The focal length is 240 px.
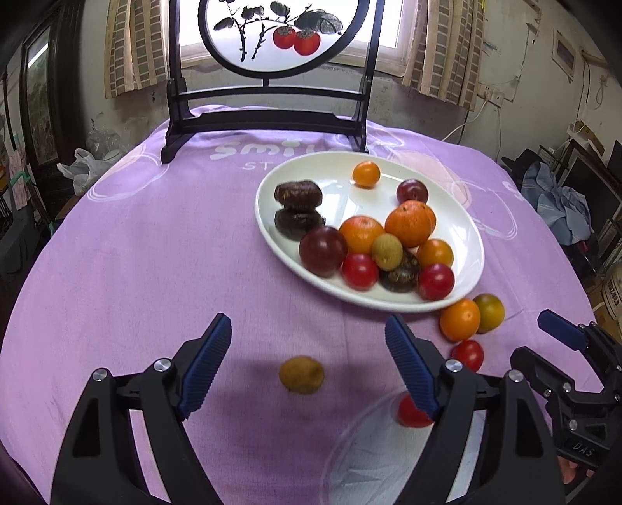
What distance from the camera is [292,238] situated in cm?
21.8

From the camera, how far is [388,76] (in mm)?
748

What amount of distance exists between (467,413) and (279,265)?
0.188m

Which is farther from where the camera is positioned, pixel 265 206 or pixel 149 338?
pixel 265 206

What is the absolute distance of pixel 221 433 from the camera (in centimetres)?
11.8

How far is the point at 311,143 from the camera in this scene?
391mm

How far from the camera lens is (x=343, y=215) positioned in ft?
0.870

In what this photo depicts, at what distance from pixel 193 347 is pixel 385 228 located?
0.593ft

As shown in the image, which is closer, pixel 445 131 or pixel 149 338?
pixel 149 338

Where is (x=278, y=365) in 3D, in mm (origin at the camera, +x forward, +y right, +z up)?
(157, -20, -78)

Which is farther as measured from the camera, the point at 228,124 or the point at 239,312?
the point at 228,124

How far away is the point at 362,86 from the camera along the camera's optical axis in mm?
317

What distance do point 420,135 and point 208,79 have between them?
2.899 ft

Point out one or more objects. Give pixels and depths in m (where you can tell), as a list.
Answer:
- red tomato (469, 354): 0.145 m
- white plate (469, 232): 0.237 m
- round painted screen (268, 35)
- purple cloth (136, 253): 0.205 m
- small brown fruit (301, 375): 0.135 m
- clear plate (369, 455)

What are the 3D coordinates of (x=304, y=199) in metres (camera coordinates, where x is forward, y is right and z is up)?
(0.201, -0.002, 0.048)

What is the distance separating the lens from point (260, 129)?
383mm

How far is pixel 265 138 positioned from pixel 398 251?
1.104ft

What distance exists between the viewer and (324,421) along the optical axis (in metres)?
0.132
